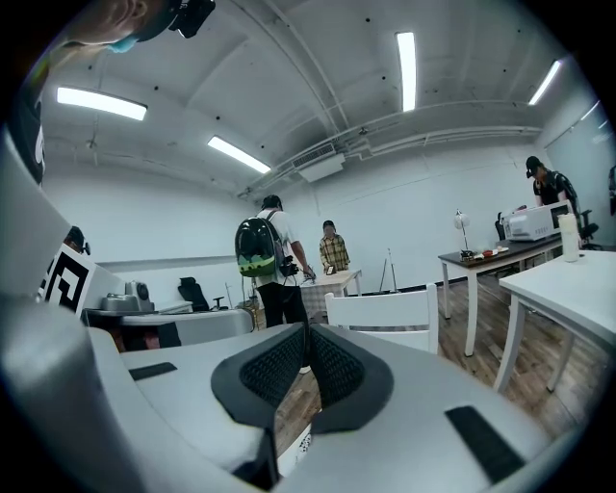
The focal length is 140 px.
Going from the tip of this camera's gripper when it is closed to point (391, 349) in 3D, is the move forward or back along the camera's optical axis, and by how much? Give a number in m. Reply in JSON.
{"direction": "back", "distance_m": 0.020}

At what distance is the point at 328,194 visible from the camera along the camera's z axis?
129.31 inches

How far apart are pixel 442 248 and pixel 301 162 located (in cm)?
325.6

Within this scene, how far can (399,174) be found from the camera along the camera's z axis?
2561 mm

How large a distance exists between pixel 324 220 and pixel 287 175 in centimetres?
135.5

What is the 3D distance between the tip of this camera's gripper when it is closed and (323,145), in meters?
2.926

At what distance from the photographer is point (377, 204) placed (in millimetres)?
2813

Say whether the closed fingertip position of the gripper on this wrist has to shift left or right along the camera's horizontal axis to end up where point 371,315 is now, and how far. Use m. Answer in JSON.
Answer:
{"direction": "right", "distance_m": 0.203}

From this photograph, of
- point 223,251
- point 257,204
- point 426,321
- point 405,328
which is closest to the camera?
point 426,321

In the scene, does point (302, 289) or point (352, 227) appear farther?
point (352, 227)

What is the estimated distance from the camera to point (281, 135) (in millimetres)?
2337

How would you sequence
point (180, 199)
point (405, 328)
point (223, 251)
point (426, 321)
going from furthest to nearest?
point (223, 251), point (180, 199), point (405, 328), point (426, 321)

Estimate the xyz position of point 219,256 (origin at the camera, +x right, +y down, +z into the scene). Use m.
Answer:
(-1.903, 0.195, 2.826)

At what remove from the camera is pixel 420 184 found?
2387mm

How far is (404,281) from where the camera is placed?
2607mm

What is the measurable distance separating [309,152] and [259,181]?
150.9 centimetres

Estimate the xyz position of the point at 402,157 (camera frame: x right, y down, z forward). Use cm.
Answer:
(203.1, -194.5, 250.0)

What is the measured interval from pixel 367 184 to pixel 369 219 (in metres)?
0.774

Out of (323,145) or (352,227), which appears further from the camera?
(352,227)

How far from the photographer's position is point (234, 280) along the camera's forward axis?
3032mm

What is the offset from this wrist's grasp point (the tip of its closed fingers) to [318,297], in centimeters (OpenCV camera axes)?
(9.7, 41.3, 121.2)

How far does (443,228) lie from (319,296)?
110.67 inches

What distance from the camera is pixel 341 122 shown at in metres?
2.316

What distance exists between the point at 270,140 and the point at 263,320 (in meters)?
3.589

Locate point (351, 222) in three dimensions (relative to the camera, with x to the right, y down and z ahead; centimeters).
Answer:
(94.6, -54.0, 307.3)

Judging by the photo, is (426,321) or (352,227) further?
(352,227)

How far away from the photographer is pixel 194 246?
235.8cm
